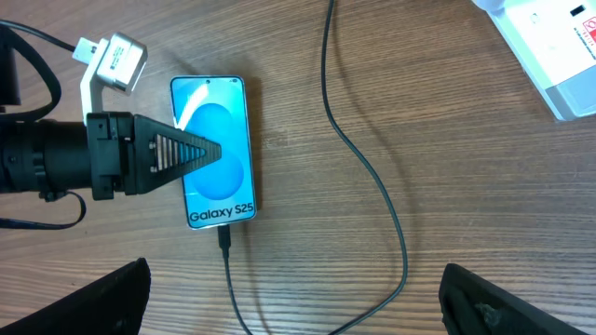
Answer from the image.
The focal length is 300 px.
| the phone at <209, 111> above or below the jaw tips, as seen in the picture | above |
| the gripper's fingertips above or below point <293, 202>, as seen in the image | below |
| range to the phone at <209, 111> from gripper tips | 9 inches |
